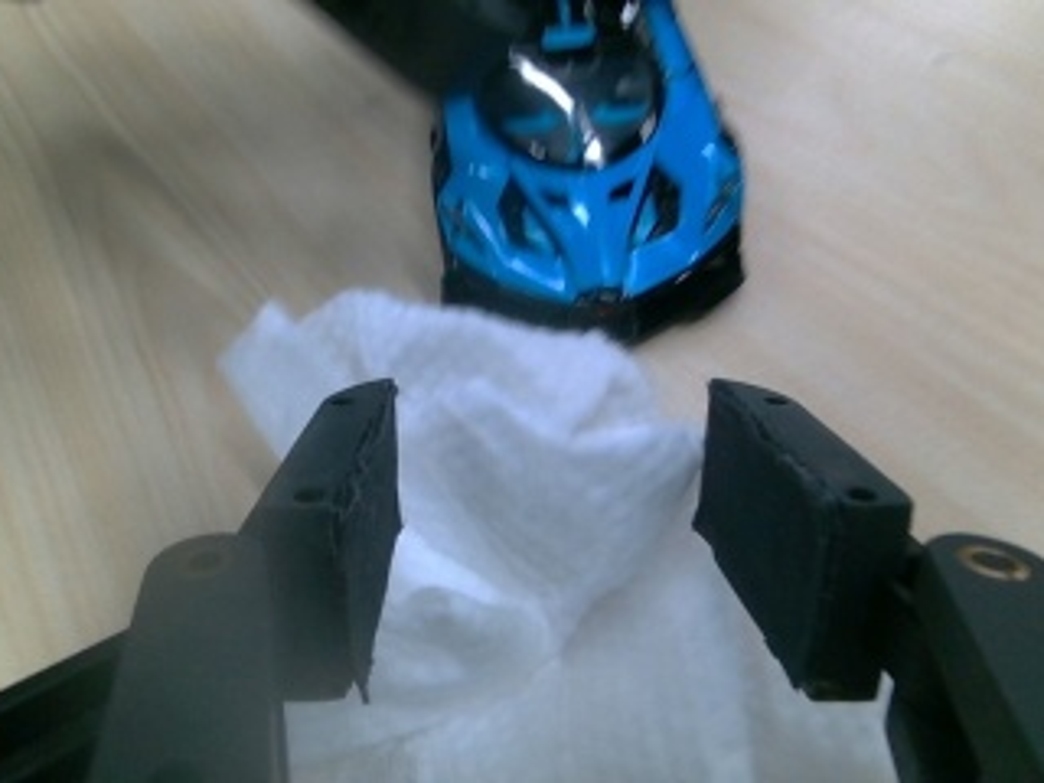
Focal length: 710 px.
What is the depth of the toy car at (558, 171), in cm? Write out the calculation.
True span ≈ 6.4 cm
Opposite edges: (435, 171), (738, 171)
Span in pixels = 738 - 435 = 303 px
Distance from the camera = focal length × true span / span in pixels = 710 × 6.4 / 303 = 15.0 cm
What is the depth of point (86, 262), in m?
0.185
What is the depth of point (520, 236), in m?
0.148
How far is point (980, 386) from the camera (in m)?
0.140
